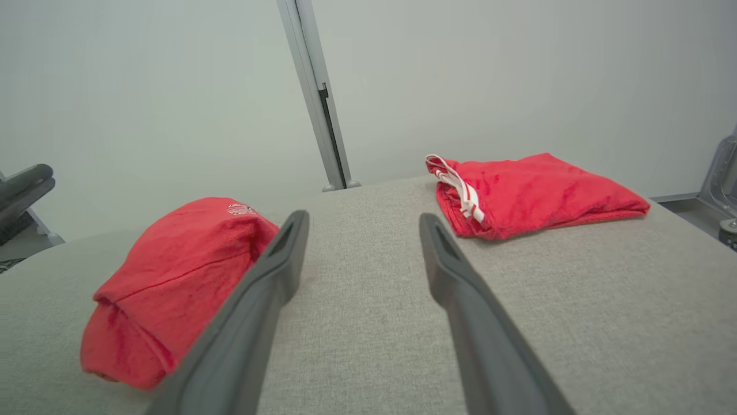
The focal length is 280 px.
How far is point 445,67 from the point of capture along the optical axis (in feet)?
2.033

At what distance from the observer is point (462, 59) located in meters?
0.609

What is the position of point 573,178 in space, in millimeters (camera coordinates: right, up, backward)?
(250, 32, -334)

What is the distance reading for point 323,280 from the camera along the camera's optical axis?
28.6 cm

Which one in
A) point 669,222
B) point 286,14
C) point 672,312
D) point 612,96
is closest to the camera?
point 672,312

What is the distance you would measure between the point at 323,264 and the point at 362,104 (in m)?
0.471

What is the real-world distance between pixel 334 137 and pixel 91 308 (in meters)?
0.554

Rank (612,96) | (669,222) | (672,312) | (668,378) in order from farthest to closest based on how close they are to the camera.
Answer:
1. (612,96)
2. (669,222)
3. (672,312)
4. (668,378)

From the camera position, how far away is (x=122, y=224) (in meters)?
0.861

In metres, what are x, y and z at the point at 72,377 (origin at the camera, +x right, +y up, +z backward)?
(-0.272, -0.159, -0.240)

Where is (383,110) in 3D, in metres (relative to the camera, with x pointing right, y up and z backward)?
(0.039, 0.226, -0.672)

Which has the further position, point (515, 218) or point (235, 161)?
point (235, 161)

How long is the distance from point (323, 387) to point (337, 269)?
11.6cm

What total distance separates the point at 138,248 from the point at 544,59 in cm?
77.5

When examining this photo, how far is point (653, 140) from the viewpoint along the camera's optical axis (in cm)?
68.0

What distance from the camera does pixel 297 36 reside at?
60.0cm

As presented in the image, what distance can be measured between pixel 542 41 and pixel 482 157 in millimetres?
275

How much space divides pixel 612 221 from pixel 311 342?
33.2 cm

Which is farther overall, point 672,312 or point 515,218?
point 515,218

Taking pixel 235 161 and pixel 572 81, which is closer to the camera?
pixel 572 81

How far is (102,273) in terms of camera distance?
381 mm

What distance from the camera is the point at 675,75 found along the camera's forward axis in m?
0.602

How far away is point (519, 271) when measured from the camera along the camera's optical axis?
25.8 centimetres
